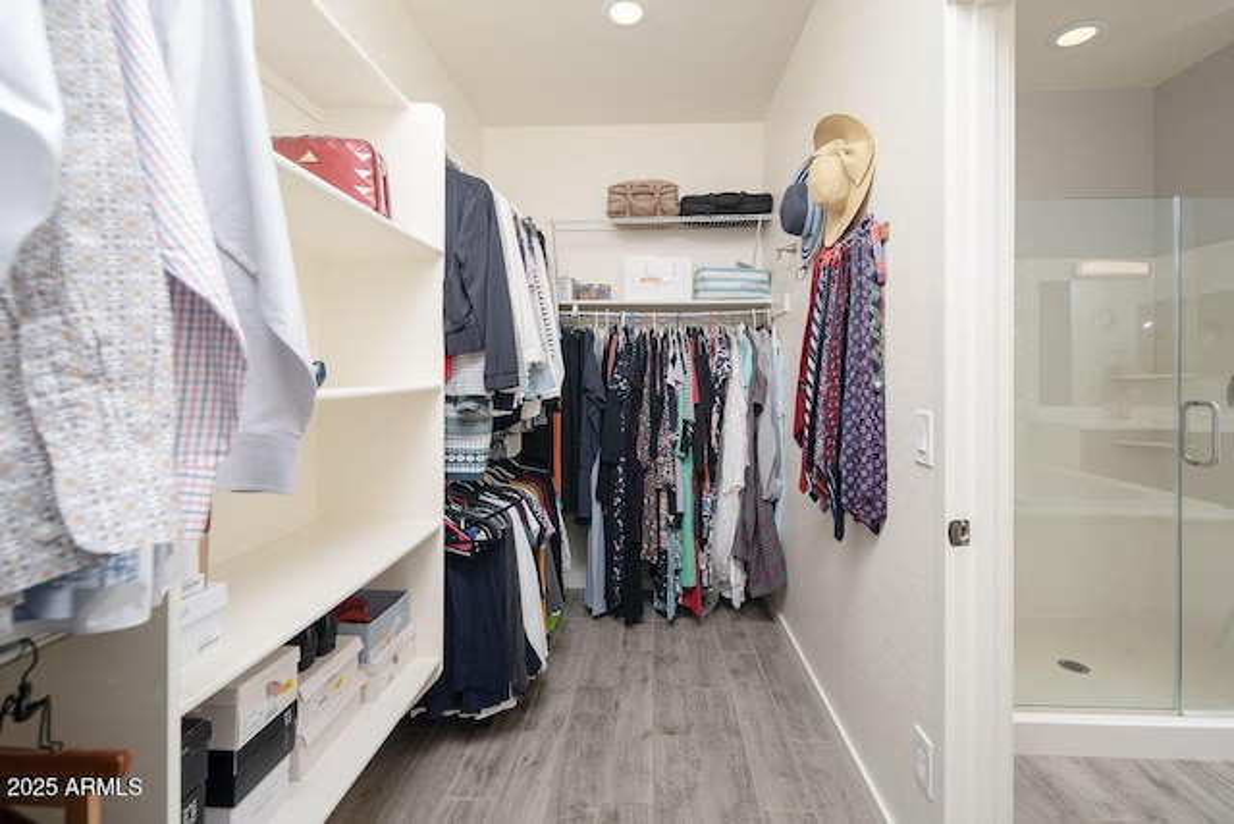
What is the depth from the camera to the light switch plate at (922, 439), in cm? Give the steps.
Edges: (924, 409), (925, 467)
True size across the line of sight ≈ 12.9 cm
Size in pixels = √((925 - 924)² + (467 - 409)²) = 58 px
Focal length ≈ 500 px
Distance from the camera = focal length × true size / size in pixels = 500 × 12.9 / 58 = 111.2 cm
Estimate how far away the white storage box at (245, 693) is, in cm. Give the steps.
Edges: (209, 742), (298, 675)
True size across the line of sight ≈ 20.2 cm
Size in pixels = √((298 - 209)² + (742 - 675)²) = 111 px
Distance from the camera = focal length × true size / size in pixels = 500 × 20.2 / 111 = 91.0 cm
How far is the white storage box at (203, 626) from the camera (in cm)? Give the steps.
Edges: (206, 585), (197, 656)
True size across the line of sight ≈ 11.5 cm
Size in pixels = √((206 - 197)² + (656 - 585)²) = 72 px
Distance from the camera = focal length × true size / size in pixels = 500 × 11.5 / 72 = 79.9 cm
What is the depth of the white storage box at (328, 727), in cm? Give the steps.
Edges: (364, 680), (291, 769)
True size across the line of sight ≈ 25.7 cm
Size in pixels = √((364 - 291)² + (769 - 680)²) = 115 px
Distance from the camera = focal length × true size / size in pixels = 500 × 25.7 / 115 = 111.7 cm
